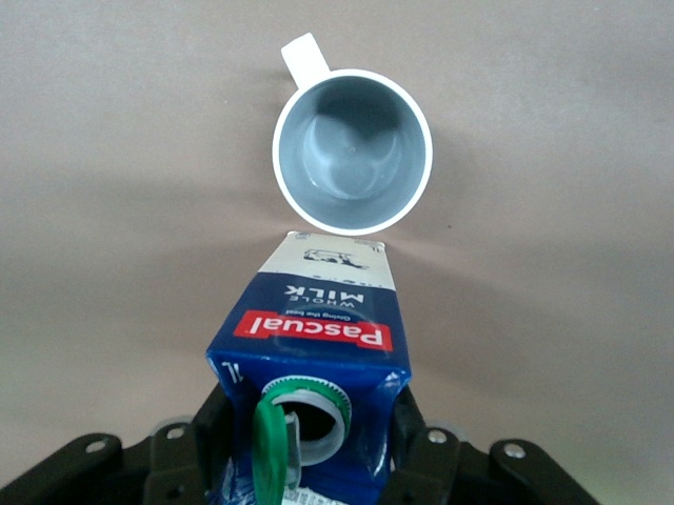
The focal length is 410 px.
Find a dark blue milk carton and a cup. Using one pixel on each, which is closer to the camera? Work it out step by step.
Dark blue milk carton: pixel (308, 355), depth ≈ 13.7 cm
Cup: pixel (352, 147), depth ≈ 29.7 cm
Compare the depths: 13.7 < 29.7
Closer: dark blue milk carton
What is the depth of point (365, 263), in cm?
23.4
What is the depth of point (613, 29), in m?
0.271
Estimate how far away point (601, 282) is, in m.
0.321
